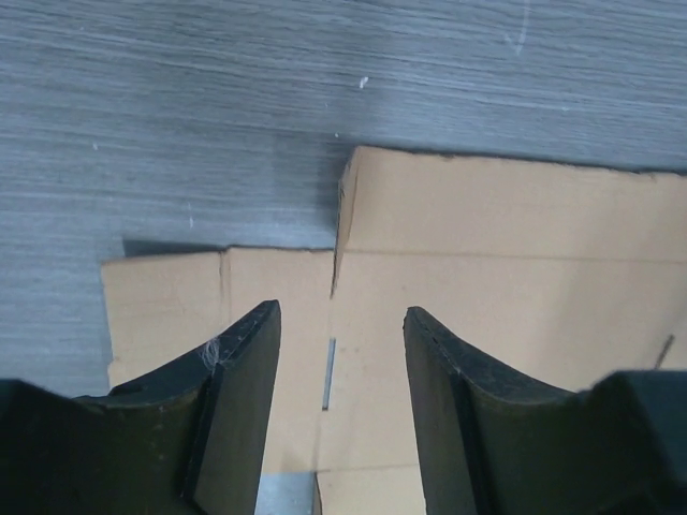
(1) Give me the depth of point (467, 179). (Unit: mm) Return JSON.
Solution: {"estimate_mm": 232}
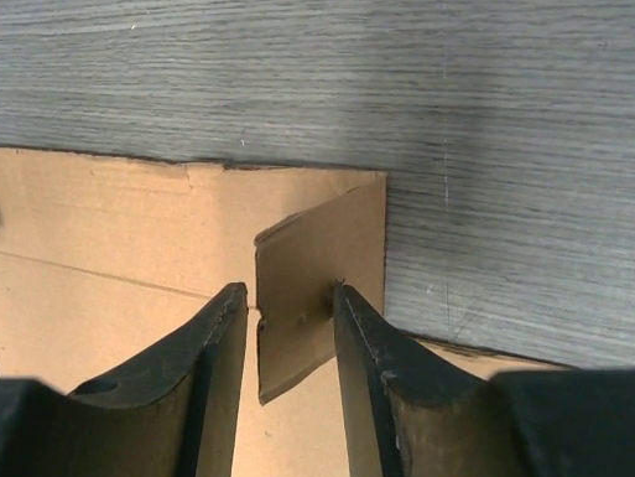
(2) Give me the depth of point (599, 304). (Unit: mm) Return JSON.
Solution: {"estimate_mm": 146}
